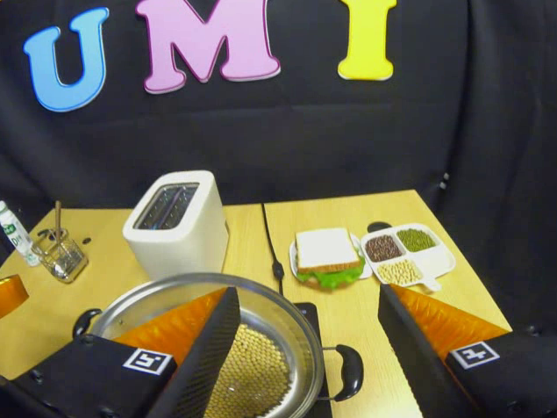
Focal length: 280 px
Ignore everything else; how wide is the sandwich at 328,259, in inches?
That'd be about 4.4 inches.
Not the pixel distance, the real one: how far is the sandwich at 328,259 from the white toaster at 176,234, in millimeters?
242 millimeters or so.
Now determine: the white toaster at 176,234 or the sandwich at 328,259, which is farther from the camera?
The sandwich, I'd say.
